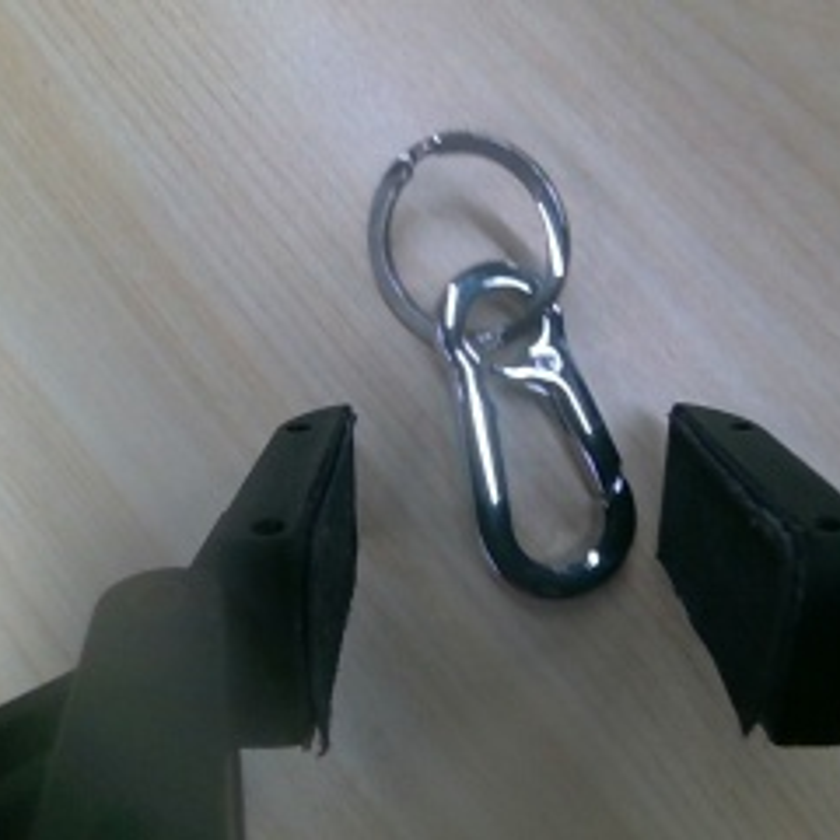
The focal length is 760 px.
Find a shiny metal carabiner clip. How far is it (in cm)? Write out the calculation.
Pixel: (544, 372)
Edge pixels: (473, 267), (581, 590)
Apparent span = √((581 − 473)² + (590 − 267)²) = 341 px
True span ≈ 5.0 cm
Distance = focal length × true span / apparent span = 760 × 5.0 / 341 = 11.1 cm
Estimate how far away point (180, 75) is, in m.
0.117
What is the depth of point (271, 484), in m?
0.078
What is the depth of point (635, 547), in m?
0.113
